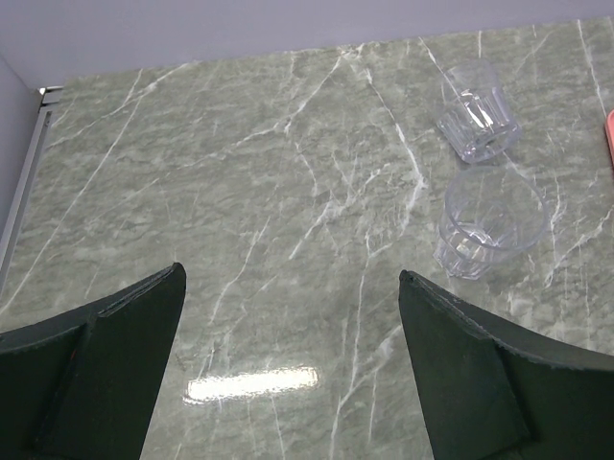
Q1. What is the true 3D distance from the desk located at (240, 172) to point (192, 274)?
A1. approx 13.7 cm

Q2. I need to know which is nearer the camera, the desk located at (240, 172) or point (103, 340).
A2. Point (103, 340) sits closer.

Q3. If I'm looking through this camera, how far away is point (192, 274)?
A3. 39.5 cm, roughly.

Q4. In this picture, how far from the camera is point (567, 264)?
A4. Around 37.9 cm.

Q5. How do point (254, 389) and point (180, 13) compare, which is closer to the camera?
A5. That would be point (254, 389).

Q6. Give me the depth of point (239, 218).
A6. It's roughly 42.5 cm from the lens.

